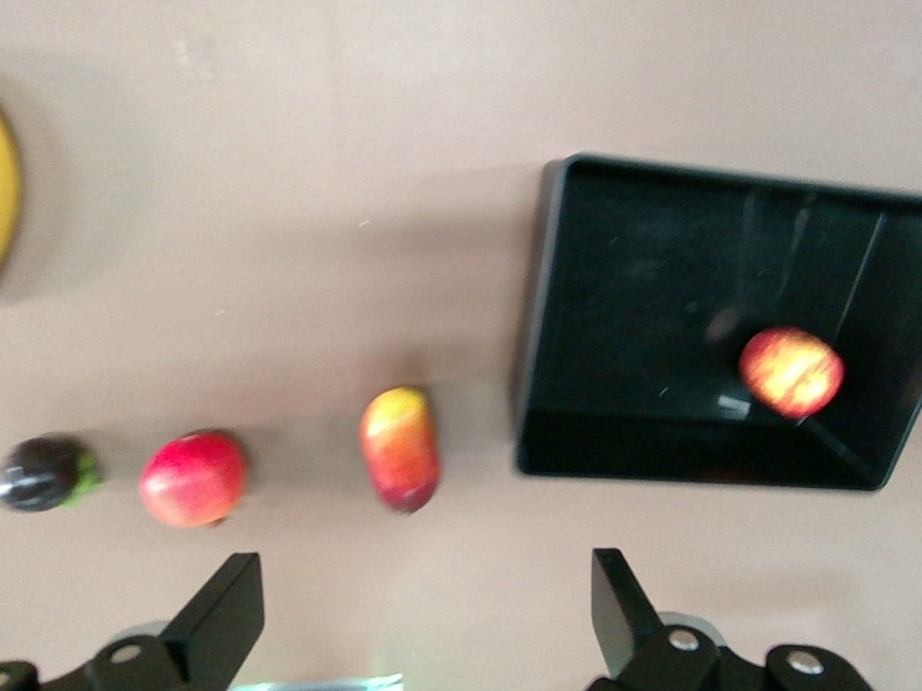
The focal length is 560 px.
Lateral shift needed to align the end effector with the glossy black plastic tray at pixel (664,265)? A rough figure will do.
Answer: 18 cm to the right, more or less.
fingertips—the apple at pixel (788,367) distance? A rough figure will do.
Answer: Close to 41 cm.
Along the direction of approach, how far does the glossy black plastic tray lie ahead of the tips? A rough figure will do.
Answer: 33 cm.
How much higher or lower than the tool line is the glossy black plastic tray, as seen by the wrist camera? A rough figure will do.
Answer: 11 cm up relative to the gripper axis.
